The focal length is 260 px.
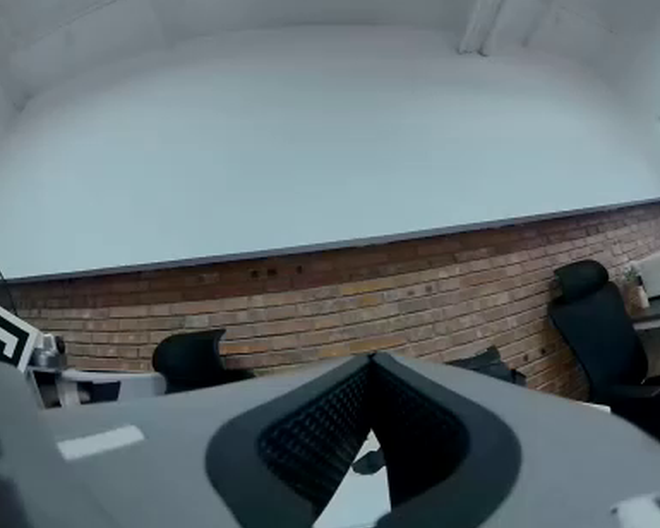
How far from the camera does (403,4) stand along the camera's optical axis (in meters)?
1.220

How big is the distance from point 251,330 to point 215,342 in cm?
25.0

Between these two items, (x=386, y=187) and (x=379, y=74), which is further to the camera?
(x=379, y=74)

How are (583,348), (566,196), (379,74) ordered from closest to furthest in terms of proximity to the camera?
(583,348), (566,196), (379,74)

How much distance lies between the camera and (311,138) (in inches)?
43.44

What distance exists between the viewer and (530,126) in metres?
1.116

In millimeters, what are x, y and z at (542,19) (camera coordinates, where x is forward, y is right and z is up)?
(1096, 1669, 1986)

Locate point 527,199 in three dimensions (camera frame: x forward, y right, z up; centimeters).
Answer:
(98.6, 93.5, 29.1)

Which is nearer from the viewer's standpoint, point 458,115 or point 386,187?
point 386,187

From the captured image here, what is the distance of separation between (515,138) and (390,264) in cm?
102.4

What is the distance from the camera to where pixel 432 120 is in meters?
1.124

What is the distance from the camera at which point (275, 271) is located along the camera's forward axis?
1087mm

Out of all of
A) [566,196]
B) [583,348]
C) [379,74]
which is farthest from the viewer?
[379,74]

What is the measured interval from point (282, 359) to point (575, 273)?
4.438ft

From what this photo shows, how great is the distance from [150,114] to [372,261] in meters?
1.443

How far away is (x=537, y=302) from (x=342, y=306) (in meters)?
0.924

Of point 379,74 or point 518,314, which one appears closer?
point 518,314

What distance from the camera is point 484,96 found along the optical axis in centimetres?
117.8

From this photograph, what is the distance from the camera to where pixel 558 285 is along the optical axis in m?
1.003

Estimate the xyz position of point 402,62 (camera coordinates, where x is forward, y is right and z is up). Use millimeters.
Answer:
(1256, 404, 1232)

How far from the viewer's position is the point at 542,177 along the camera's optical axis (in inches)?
40.04

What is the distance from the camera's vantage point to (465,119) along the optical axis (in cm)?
112.6

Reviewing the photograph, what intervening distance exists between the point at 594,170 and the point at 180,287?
7.703 ft
